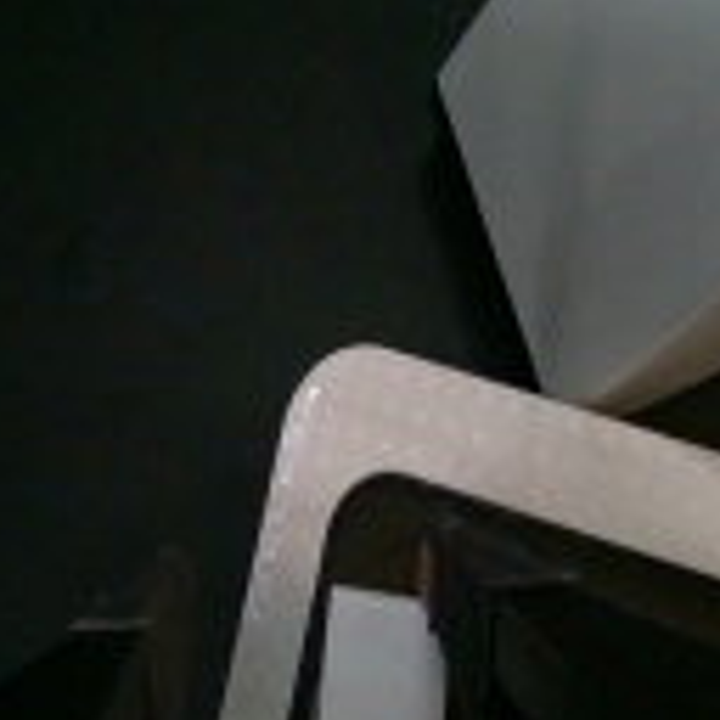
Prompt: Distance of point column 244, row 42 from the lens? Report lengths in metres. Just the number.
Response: 0.247

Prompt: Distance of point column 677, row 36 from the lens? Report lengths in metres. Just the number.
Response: 0.168

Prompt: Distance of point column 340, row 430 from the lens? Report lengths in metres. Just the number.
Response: 0.190

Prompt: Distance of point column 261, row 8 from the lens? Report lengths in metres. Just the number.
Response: 0.249

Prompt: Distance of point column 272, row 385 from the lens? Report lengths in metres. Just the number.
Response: 0.225

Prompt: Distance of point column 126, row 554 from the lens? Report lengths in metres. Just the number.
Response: 0.216

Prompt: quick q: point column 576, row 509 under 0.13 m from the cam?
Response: no

